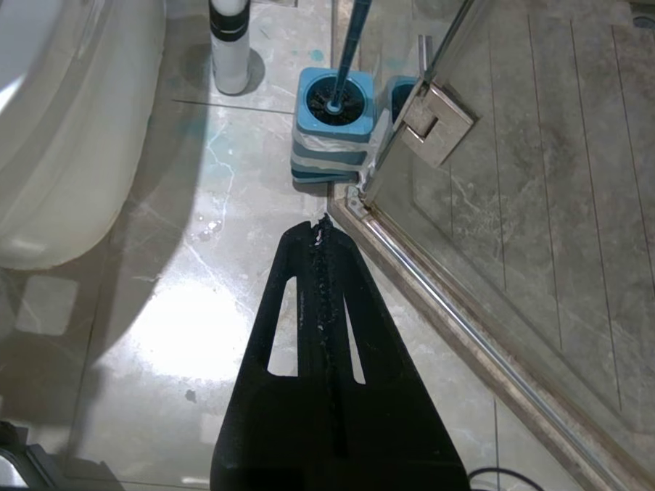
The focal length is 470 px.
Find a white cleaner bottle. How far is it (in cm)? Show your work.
Pixel: (231, 43)
Edges: (211, 47), (249, 47)
Size in pixels = 249 - 211 = 38 px
Physical size ~ 5.8 cm
Depth = focal length * physical size / size in pixels = 470 * 5.8 / 38 = 71.7 cm
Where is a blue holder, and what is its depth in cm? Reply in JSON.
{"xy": [333, 109], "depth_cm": 60.3}
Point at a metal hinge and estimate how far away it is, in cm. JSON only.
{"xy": [434, 120], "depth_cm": 49.5}
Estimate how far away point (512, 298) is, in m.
0.567
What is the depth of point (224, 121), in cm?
78.9
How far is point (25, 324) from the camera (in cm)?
66.4
